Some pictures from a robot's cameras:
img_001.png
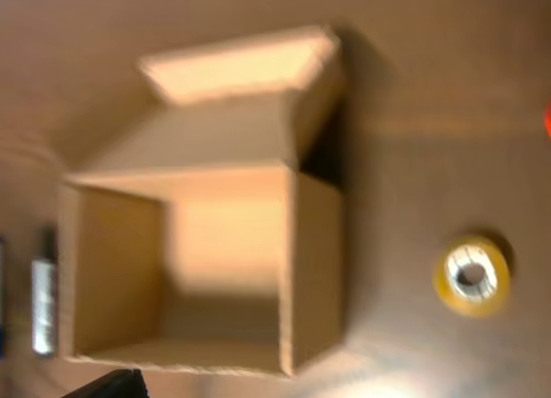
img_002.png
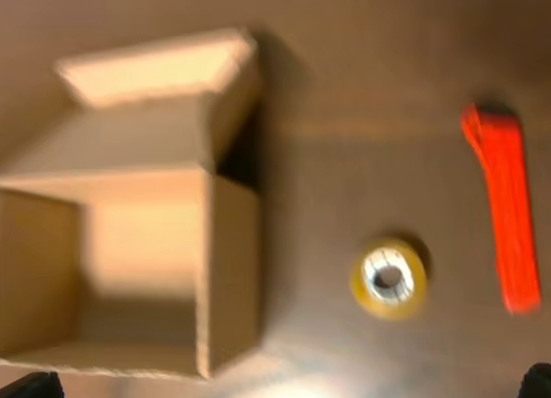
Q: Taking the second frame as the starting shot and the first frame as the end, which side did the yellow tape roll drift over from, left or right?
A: left
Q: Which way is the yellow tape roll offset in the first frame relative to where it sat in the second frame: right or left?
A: right
